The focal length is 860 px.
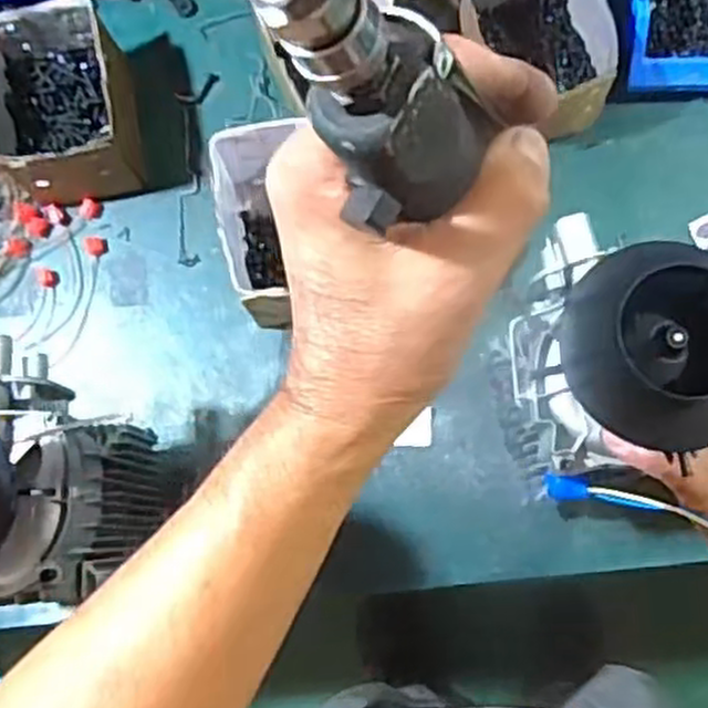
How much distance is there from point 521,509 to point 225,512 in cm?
45.1

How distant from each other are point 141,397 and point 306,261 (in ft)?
1.697

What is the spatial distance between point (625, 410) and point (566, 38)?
47.7cm

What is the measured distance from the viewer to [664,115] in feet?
2.575

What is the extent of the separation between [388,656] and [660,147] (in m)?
0.891

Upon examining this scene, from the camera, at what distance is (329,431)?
0.950ft

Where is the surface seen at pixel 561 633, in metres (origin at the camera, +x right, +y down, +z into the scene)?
(0.316, 0.421, 1.273)

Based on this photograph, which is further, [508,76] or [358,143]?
[508,76]

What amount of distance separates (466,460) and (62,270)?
1.308 feet

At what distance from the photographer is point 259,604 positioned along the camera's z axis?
308 millimetres

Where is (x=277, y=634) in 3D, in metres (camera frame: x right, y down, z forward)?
(-0.028, 0.107, 0.328)

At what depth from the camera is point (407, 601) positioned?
133.7cm

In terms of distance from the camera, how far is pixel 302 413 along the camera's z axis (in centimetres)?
29.5

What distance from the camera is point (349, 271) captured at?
27.3 cm

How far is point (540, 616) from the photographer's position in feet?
4.170

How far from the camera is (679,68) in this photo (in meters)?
0.743

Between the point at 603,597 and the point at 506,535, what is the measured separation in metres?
0.688

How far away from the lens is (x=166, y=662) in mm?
291

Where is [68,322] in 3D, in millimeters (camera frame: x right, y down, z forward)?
(-252, -27, 786)
